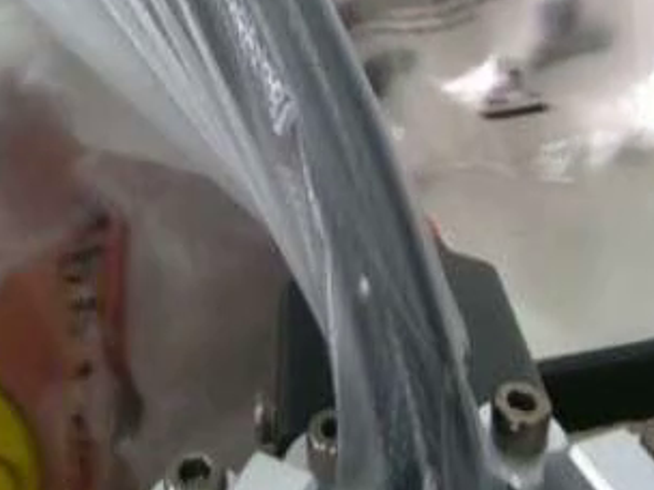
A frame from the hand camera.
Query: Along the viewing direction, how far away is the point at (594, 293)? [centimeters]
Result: 47.1 centimeters
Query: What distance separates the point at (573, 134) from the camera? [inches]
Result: 14.9 inches
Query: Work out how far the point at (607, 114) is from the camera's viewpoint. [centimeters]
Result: 36.0 centimeters
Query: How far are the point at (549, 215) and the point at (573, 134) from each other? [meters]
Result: 0.084 meters
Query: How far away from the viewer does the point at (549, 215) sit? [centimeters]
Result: 45.6 centimeters
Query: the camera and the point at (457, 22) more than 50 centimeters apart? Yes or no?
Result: no
